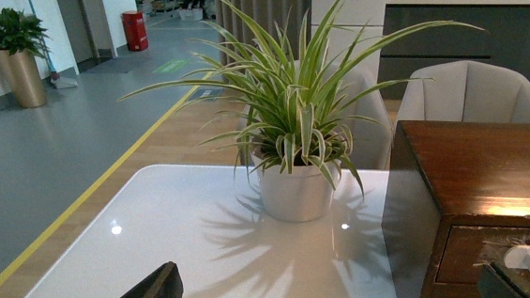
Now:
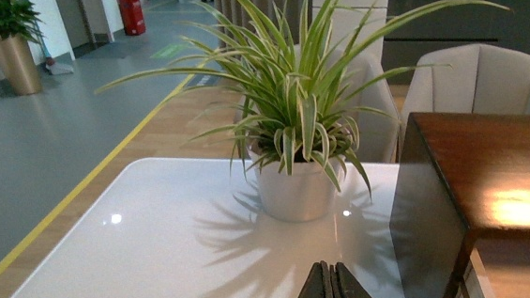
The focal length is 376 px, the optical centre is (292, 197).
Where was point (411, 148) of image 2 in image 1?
[398, 151]
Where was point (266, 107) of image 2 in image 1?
[268, 116]
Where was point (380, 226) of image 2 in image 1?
[373, 226]
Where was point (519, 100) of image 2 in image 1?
[505, 112]
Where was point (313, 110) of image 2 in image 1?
[311, 116]
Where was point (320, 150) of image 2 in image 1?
[317, 154]
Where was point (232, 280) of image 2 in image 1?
[236, 273]
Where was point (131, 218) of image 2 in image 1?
[140, 220]
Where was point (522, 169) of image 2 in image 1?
[493, 168]
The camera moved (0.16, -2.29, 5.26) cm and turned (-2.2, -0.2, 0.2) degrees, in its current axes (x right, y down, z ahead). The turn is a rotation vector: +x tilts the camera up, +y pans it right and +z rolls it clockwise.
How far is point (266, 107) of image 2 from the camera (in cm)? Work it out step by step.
Same point in image 1: (268, 116)
Lens distortion: small
With the camera's turn undone = (268, 116) rotated by (2.2, 0.2, -0.2) degrees = (269, 101)
Parallax in y = 101 − 107 = -6 px, too small to triangulate
Depth ≈ 56.1 cm
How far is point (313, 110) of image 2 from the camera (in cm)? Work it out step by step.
Same point in image 1: (311, 116)
Lens distortion: small
With the camera's turn undone = (311, 116) rotated by (2.2, 0.2, -0.2) degrees = (312, 101)
Parallax in y = 101 − 110 = -9 px, too small to triangulate
Depth ≈ 47.4 cm
